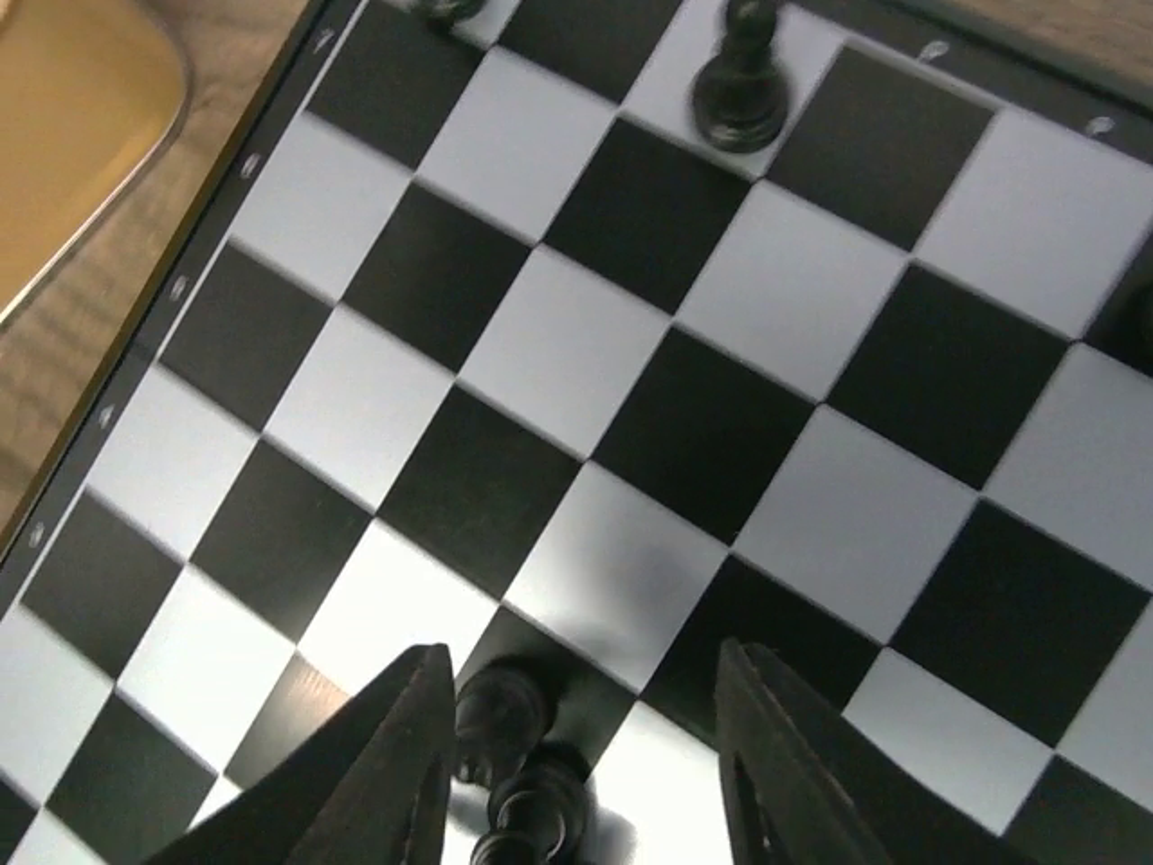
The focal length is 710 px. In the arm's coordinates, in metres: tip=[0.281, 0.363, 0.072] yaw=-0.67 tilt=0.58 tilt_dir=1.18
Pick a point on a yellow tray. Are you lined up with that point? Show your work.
Yellow tray: pixel (94, 72)
Spot straight below the gripper: (620, 638)
Offset right in the image ≈ -0.114 m
Offset up in the image ≈ 0.119 m
Image right, in the arm's axes = (cos(yaw), sin(yaw)) = (cos(-0.67), sin(-0.67)) = (0.784, -0.621)
Image up, in the arm's axes = (-sin(yaw), cos(yaw)) = (0.621, 0.784)
Move = offset right × image right + offset up × image up = -0.114 × (0.784, -0.621) + 0.119 × (0.621, 0.784) = (-0.015, 0.164) m
New position = tip + move = (0.281, 0.363) + (-0.015, 0.164) = (0.266, 0.527) m
Length of the move = √((-0.015)² + 0.164²) = 0.165 m
Lined up (within 0.02 m)? 0.165 ≥ 0.02, so no
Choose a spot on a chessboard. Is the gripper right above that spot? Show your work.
Chessboard: pixel (498, 368)
Spot straight below the gripper: (620, 638)
Offset right in the image ≈ -0.024 m
Offset up in the image ≈ 0.051 m
Image right, in the arm's axes = (cos(yaw), sin(yaw)) = (cos(-0.67), sin(-0.67)) = (0.784, -0.621)
Image up, in the arm's axes = (-sin(yaw), cos(yaw)) = (0.621, 0.784)
Move = offset right × image right + offset up × image up = -0.024 × (0.784, -0.621) + 0.051 × (0.621, 0.784) = (0.013, 0.055) m
New position = tip + move = (0.281, 0.363) + (0.013, 0.055) = (0.294, 0.418) m
Length of the move = √(0.013² + 0.055²) = 0.057 m
Lined up (within 0.02 m)? 0.057 ≥ 0.02, so no
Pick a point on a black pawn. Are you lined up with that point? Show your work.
Black pawn: pixel (739, 89)
Spot straight below the gripper: (620, 638)
Offset right in the image ≈ 0.024 m
Offset up in the image ≈ 0.095 m
Image right, in the arm's axes = (cos(yaw), sin(yaw)) = (cos(-0.67), sin(-0.67)) = (0.784, -0.621)
Image up, in the arm's axes = (-sin(yaw), cos(yaw)) = (0.621, 0.784)
Move = offset right × image right + offset up × image up = 0.024 × (0.784, -0.621) + 0.095 × (0.621, 0.784) = (0.078, 0.060) m
New position = tip + move = (0.281, 0.363) + (0.078, 0.060) = (0.359, 0.423) m
Length of the move = √(0.078² + 0.060²) = 0.098 m
Lined up (within 0.02 m)? 0.098 ≥ 0.02, so no
